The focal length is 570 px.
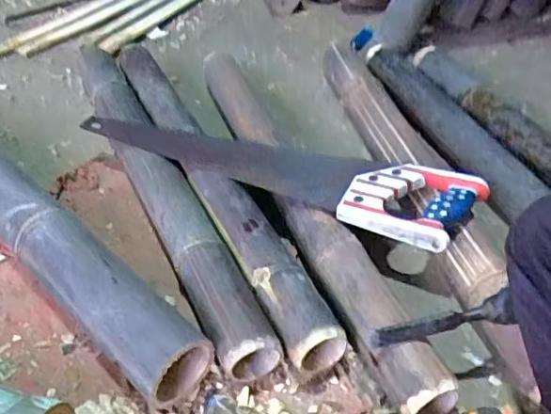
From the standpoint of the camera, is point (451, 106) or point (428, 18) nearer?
point (451, 106)

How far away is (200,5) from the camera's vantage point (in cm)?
123.5

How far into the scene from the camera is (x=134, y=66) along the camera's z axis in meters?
0.924

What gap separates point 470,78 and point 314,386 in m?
0.585

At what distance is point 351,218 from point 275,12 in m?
0.705

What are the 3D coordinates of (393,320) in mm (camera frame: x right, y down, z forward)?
(113, 108, 548)

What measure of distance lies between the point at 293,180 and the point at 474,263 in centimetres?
22.0

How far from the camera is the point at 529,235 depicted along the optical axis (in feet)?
1.471

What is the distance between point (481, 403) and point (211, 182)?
1.235 ft

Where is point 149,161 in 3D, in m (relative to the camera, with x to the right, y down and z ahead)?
(-0.156, -0.057, 0.714)

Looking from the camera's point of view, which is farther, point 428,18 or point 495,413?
point 428,18

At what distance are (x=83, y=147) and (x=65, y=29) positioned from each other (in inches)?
16.54

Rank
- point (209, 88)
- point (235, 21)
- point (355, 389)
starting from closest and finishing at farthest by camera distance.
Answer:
point (355, 389) → point (209, 88) → point (235, 21)

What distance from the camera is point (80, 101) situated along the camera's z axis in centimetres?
92.4

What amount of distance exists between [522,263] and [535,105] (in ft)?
1.659

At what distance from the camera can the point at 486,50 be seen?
1006mm

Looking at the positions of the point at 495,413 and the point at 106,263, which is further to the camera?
the point at 106,263

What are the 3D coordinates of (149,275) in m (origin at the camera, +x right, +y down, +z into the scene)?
(-0.145, 0.078, 0.658)

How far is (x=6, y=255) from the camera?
0.664m

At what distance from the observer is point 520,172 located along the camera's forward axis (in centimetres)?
68.9

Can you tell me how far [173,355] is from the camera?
0.492 m

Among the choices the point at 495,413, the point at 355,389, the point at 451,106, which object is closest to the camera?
the point at 495,413

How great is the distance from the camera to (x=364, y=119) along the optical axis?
83.3 centimetres
